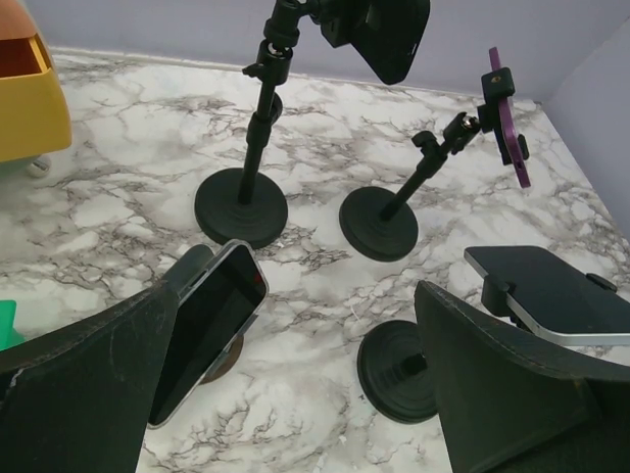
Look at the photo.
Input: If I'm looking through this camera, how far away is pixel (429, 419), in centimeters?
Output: 43.3 cm
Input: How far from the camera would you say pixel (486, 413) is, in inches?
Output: 3.5 in
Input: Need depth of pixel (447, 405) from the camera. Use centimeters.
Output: 11.4 cm
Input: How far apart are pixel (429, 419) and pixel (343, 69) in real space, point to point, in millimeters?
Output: 551 mm
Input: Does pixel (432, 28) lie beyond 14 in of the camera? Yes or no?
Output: yes
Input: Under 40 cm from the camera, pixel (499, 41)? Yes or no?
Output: no
